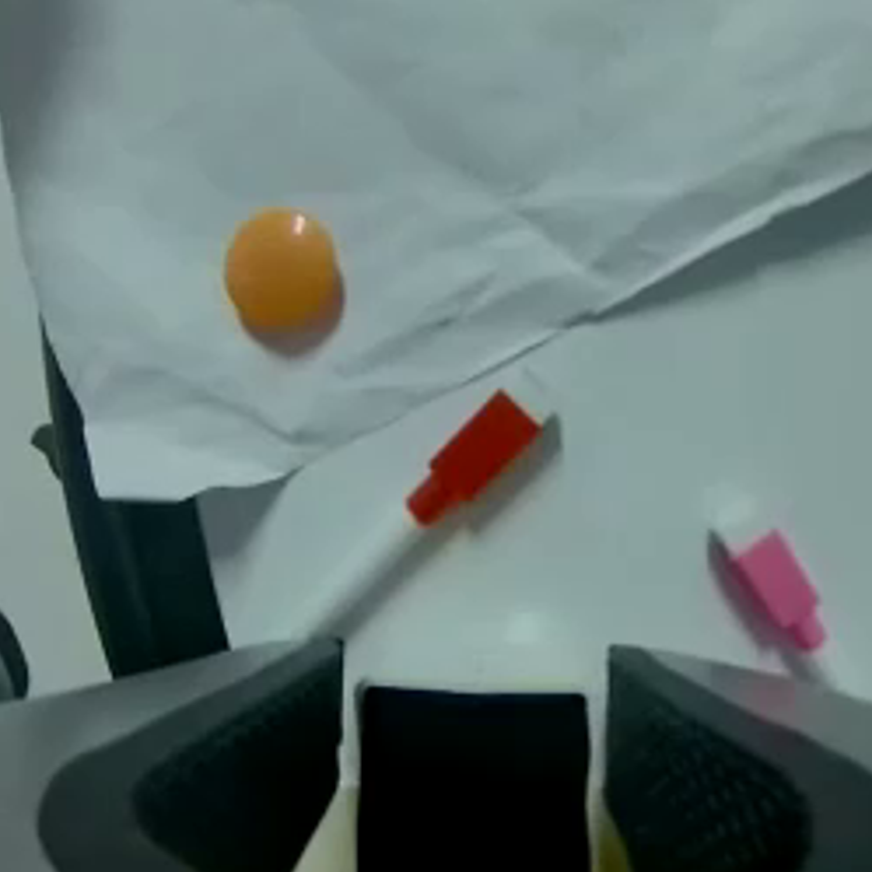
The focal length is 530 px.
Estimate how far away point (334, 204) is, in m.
0.12
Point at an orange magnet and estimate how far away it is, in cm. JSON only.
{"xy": [278, 274], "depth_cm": 12.2}
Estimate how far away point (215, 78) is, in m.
0.13
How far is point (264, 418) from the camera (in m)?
0.13
